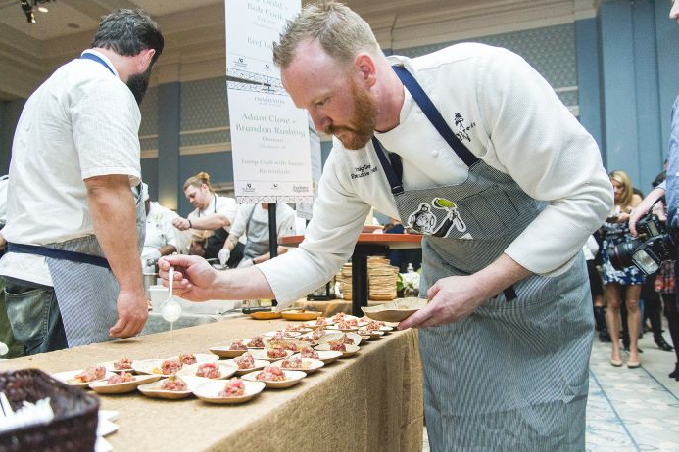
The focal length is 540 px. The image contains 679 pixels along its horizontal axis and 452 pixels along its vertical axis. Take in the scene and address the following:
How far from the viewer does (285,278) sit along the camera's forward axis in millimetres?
1471

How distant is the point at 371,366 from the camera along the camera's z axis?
4.29ft

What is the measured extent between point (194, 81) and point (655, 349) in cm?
846

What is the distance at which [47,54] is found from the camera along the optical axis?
10.3m

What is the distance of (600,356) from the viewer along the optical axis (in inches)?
194

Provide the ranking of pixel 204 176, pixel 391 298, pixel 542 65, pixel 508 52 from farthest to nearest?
pixel 542 65, pixel 204 176, pixel 391 298, pixel 508 52

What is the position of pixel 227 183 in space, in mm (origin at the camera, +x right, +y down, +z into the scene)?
(-2013, -767, 9765)

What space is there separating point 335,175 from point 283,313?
926mm

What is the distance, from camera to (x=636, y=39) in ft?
23.1

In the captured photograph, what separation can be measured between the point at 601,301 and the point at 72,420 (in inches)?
247

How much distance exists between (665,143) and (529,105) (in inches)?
272

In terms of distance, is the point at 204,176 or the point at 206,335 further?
the point at 204,176

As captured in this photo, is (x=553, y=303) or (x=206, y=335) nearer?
(x=553, y=303)

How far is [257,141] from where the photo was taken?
2299 mm

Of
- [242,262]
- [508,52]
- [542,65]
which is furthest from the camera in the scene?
[542,65]

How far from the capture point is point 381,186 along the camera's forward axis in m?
1.36

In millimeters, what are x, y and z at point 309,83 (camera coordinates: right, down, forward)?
(-64, -300, 1144)

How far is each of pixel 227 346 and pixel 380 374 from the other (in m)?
0.40

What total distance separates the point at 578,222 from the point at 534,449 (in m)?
0.56

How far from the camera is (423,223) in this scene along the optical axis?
1301mm

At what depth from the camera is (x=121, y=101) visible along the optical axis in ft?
4.85

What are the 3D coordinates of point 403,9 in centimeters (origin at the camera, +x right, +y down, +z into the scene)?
(98, -332, 835)

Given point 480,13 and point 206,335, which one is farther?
point 480,13
